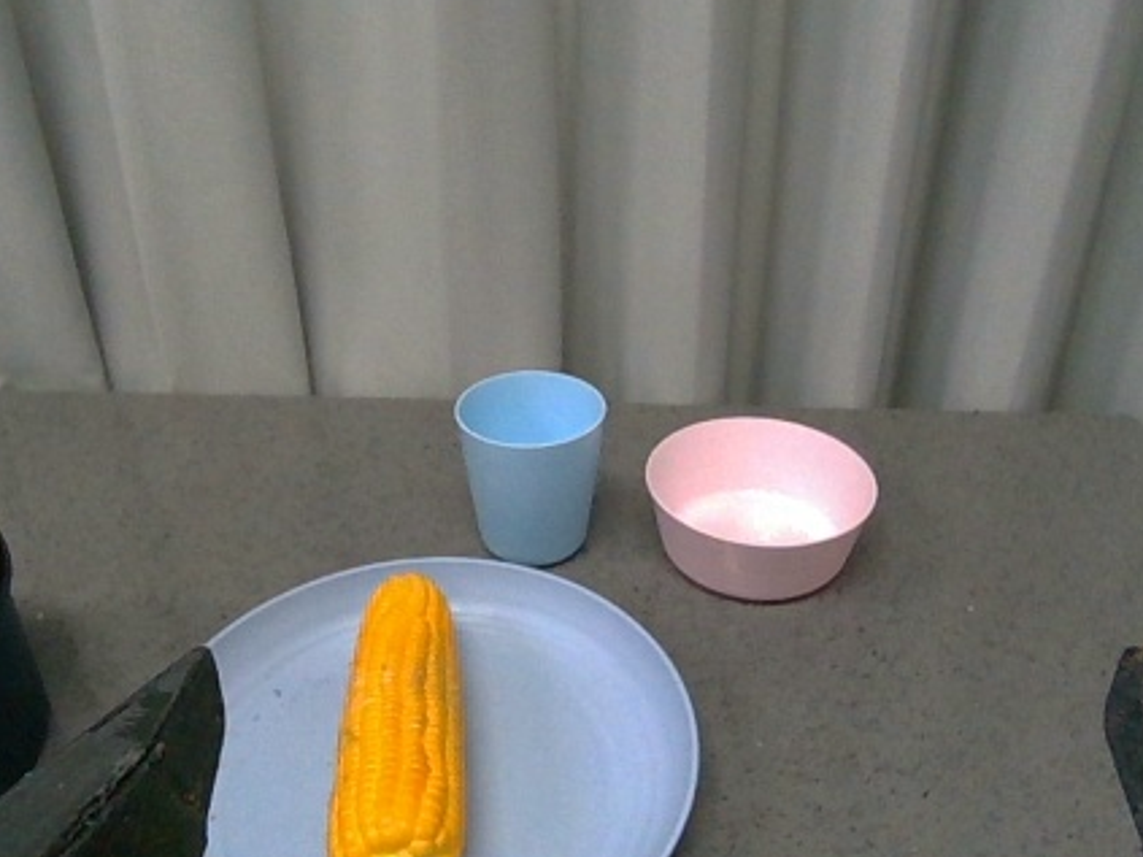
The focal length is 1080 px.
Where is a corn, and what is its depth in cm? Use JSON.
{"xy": [395, 828], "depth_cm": 37.1}
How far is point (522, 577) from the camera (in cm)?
52.3
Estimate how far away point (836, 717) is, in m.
0.478
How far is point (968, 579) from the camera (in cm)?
56.1
